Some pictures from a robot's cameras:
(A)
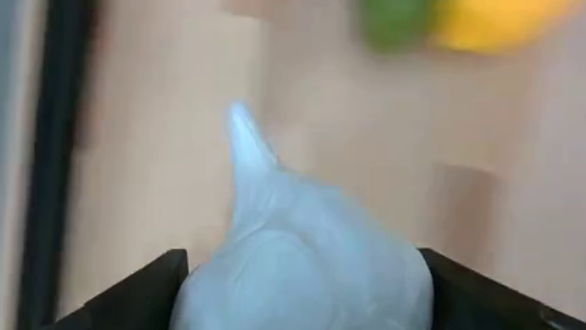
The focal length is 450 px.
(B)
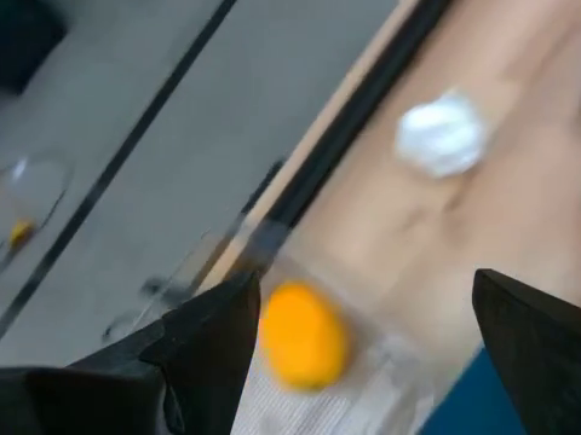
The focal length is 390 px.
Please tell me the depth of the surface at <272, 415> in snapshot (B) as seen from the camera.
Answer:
Depth: 29.5 cm.
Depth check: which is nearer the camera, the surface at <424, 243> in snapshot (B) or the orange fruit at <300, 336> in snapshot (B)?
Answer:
The orange fruit at <300, 336> in snapshot (B).
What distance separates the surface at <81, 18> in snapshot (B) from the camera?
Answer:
Depth: 218.8 cm.
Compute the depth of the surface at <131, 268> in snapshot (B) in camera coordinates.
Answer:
The camera is 153.3 cm from the surface at <131, 268> in snapshot (B).
